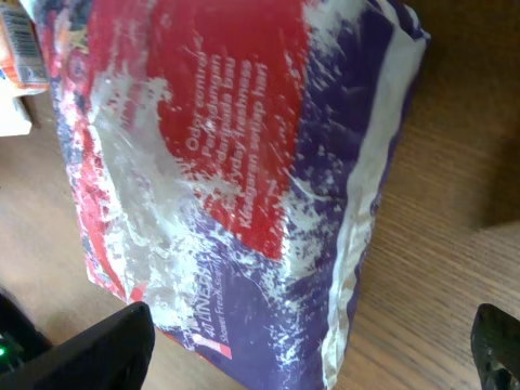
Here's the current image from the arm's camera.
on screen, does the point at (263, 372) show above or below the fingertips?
below
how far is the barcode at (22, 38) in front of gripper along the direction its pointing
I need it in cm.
about 16.2 cm
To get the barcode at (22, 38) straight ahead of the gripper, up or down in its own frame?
up
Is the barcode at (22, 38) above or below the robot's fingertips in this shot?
above
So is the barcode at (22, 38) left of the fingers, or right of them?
left
